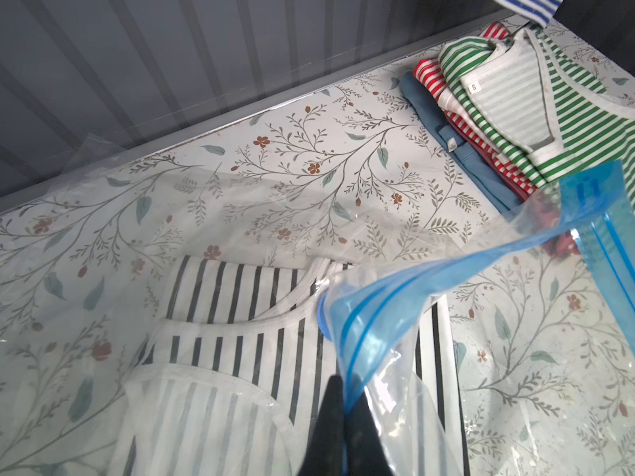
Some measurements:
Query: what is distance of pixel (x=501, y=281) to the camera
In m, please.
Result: around 0.267 metres
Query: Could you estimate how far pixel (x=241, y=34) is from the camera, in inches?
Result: around 12.7 inches
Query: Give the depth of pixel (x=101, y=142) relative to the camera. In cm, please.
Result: around 33.9 centimetres
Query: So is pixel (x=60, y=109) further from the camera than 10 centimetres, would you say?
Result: yes
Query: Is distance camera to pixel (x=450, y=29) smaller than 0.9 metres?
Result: yes
